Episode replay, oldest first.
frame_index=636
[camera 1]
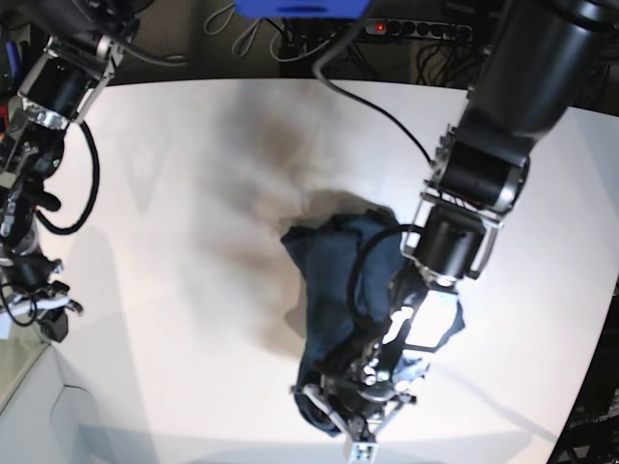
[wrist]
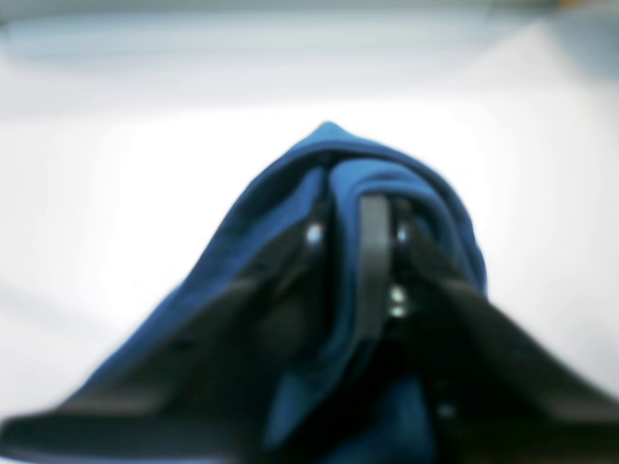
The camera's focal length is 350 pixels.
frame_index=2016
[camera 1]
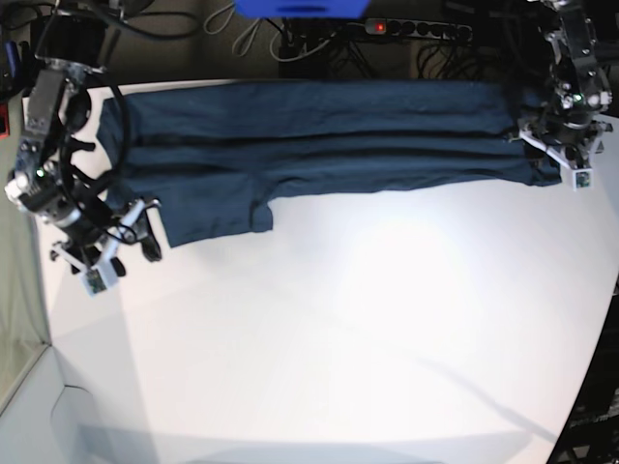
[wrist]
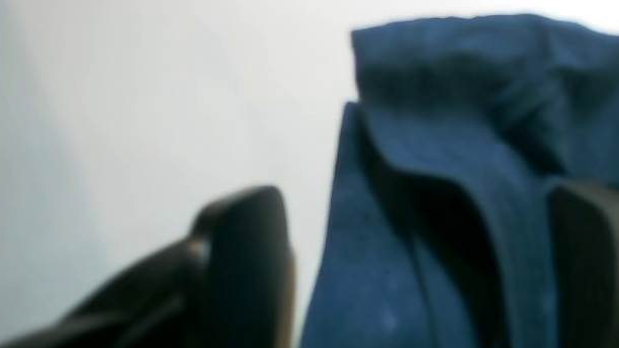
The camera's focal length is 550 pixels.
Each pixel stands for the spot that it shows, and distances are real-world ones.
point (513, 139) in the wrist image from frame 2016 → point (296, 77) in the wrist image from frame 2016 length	0.053 meters
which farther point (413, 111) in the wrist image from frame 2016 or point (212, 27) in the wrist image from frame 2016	point (212, 27) in the wrist image from frame 2016
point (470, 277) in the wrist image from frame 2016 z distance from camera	0.099 meters
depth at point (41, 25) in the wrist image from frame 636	0.387 meters
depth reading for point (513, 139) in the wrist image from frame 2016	0.104 meters
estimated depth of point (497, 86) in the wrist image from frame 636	0.360 meters
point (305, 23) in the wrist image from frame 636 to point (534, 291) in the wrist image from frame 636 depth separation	0.132 meters
